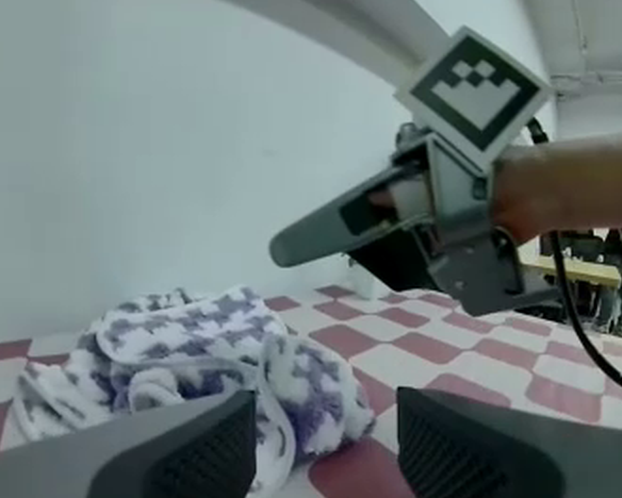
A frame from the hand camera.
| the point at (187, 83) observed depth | 0.424 m |
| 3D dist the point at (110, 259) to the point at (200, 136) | 0.247 m |
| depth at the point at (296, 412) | 0.164 m |
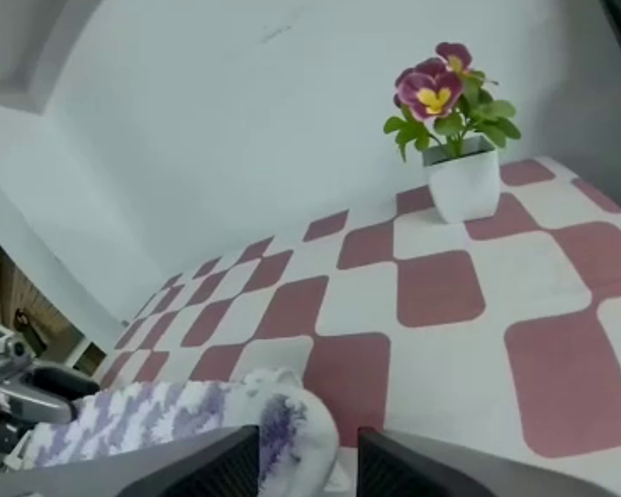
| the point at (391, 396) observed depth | 0.130 m |
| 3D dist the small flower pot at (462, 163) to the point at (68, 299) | 0.937 m |
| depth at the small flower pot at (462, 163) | 0.205 m |
